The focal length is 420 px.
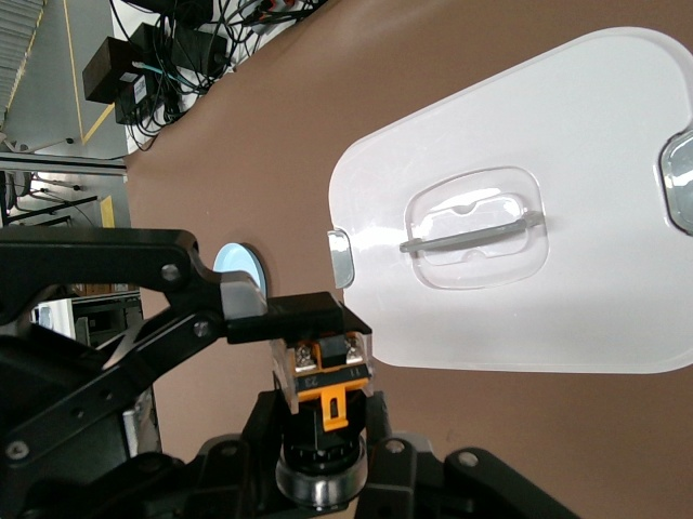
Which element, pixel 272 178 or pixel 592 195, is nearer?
pixel 592 195

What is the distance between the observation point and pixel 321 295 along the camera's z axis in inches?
6.21

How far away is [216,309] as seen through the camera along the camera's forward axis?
0.135 metres

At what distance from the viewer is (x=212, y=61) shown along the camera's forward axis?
0.862 metres

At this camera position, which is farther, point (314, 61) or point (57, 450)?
point (314, 61)

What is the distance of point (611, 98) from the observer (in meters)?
0.278

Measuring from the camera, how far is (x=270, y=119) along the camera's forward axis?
77.1cm

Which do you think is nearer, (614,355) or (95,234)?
(95,234)

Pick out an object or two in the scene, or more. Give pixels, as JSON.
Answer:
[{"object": "silver ring", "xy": [323, 480]}]

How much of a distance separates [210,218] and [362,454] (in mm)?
881

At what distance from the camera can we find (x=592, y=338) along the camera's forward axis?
0.986ft

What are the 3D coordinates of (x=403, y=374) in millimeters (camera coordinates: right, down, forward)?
(78, 164, 605)

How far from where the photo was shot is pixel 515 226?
0.328 m

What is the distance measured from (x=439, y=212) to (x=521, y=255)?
0.083 m

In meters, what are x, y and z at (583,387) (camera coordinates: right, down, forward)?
(0.249, 0.135, 0.443)

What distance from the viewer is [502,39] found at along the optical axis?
47.1 centimetres

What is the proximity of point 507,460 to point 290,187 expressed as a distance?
534mm

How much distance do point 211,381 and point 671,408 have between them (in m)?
0.894
